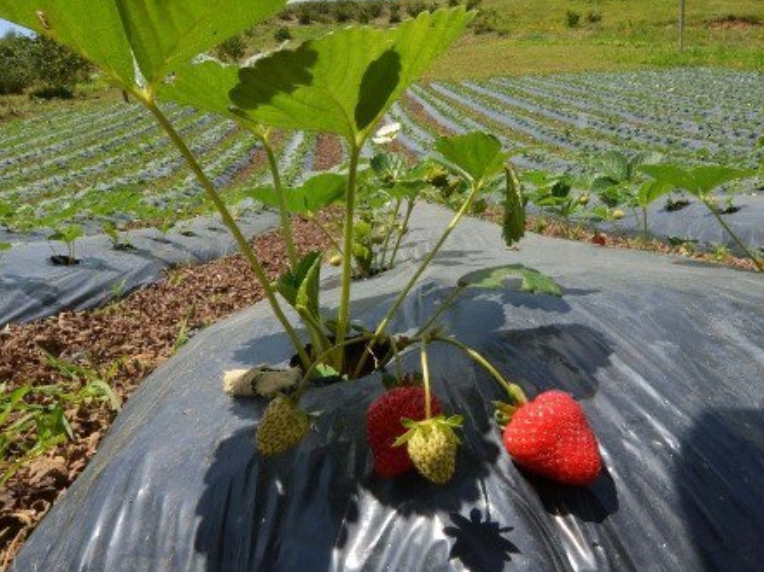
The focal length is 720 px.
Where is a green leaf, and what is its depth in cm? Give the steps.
Location: (344, 75)
Endpoints: (242, 111), (467, 19)
Apparent span = √((467 - 242)² + (111 - 19)²) = 243 px
Real span ≈ 8.4 cm
Depth = focal length × real span / apparent span = 720 × 8.4 / 243 = 24.9 cm
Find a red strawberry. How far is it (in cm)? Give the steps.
Location: (553, 439)
Endpoints: (517, 408), (597, 476)
Apparent span = √((597 - 517)² + (476 - 408)²) = 105 px
Real span ≈ 3.8 cm
Depth = focal length × real span / apparent span = 720 × 3.8 / 105 = 26.1 cm
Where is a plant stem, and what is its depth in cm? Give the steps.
Location: (232, 227)
Endpoints: (146, 99), (308, 362)
Apparent span = √((308 - 146)² + (362 - 99)²) = 309 px
Real span ≈ 13.6 cm
Depth = focal length × real span / apparent span = 720 × 13.6 / 309 = 31.7 cm
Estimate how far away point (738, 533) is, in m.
0.264
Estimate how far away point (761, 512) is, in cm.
26.9
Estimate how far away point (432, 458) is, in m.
0.247
